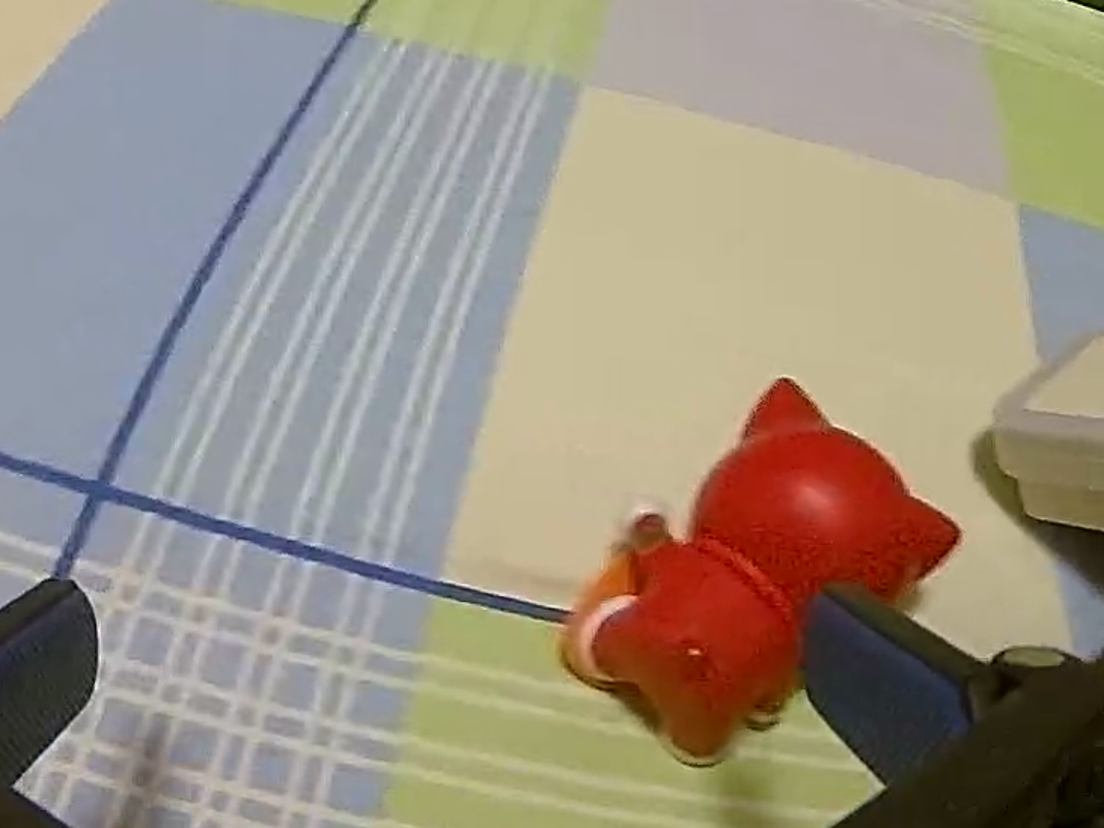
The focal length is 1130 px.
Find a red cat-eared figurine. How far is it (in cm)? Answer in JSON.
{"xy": [693, 625], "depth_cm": 18.9}
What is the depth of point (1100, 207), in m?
0.334
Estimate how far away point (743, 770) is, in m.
0.199
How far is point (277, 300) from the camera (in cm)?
25.9
